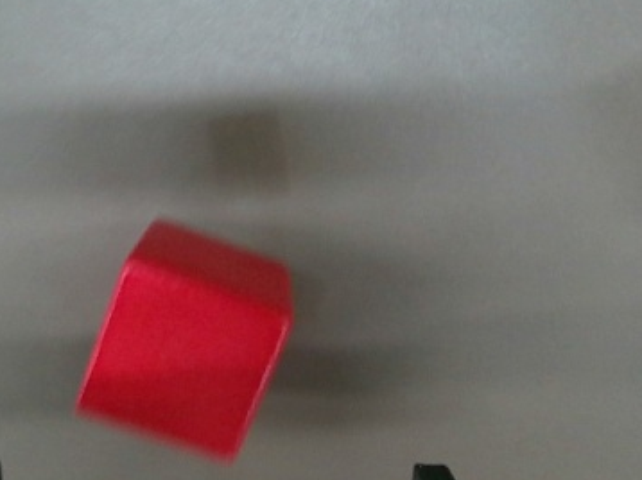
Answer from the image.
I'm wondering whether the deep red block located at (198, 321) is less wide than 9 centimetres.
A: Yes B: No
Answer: A
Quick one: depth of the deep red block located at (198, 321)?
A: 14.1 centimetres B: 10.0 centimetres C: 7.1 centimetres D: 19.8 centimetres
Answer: D
